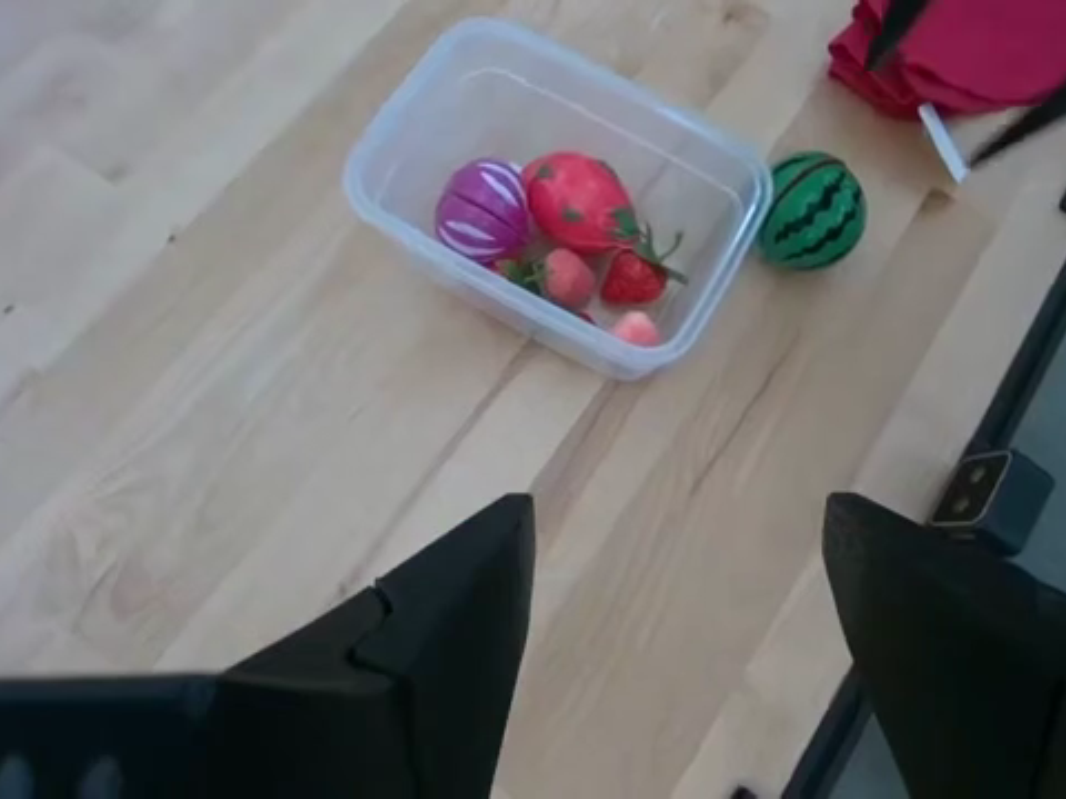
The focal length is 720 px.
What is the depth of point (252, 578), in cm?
34.3
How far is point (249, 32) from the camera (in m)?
0.418
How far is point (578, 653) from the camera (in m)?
0.349
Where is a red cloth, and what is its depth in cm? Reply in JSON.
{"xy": [987, 54], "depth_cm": 44.7}
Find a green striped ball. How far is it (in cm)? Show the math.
Pixel: (809, 234)
Endpoints: (803, 270), (828, 155)
Size in pixels = sqrt((828 - 803)^2 + (270 - 155)^2) = 118 px
True size ≈ 5.9 cm
Distance = focal length * true size / size in pixels = 720 * 5.9 / 118 = 36.0 cm
